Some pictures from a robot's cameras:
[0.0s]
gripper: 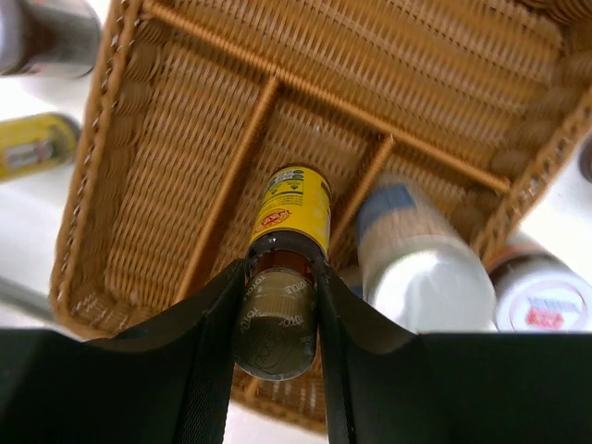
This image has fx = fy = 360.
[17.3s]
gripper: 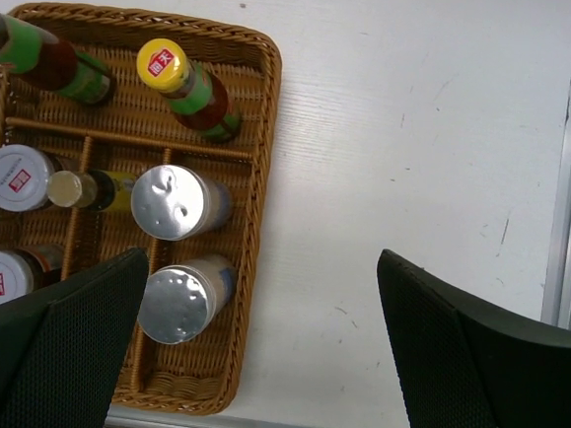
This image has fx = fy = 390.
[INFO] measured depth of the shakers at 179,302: 28.9 cm
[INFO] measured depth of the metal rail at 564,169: 44.9 cm
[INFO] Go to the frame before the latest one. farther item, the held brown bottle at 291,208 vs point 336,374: the held brown bottle at 291,208
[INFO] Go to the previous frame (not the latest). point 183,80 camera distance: 28.0 cm
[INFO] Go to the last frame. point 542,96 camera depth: 44.8 cm
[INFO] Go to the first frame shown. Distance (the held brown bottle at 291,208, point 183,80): 16.7 cm
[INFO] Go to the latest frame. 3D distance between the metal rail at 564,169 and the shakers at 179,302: 44.9 cm
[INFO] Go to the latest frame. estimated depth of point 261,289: 45.0 cm
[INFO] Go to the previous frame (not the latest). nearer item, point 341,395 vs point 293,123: point 341,395
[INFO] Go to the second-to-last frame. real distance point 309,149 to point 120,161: 15.0 cm
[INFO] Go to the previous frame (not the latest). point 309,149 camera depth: 29.2 cm
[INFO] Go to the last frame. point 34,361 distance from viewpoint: 8.0 cm
